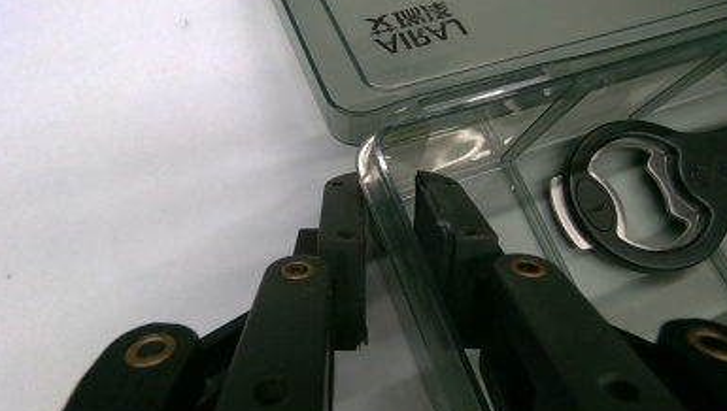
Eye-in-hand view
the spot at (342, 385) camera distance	10.0 cm
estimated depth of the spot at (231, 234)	10.9 cm
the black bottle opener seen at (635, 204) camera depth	12.4 cm
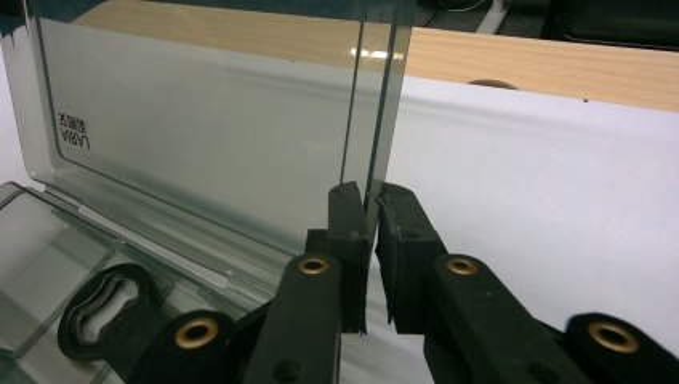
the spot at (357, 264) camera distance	7.6 cm
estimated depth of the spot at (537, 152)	18.1 cm
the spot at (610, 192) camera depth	16.0 cm
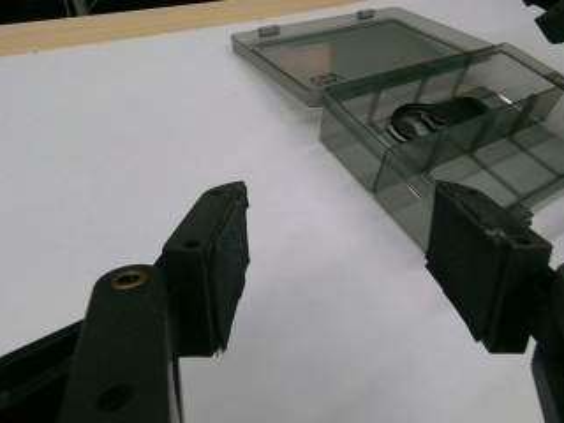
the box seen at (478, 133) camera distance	26.0 cm
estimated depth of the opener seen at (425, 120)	29.3 cm
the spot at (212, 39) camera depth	35.7 cm
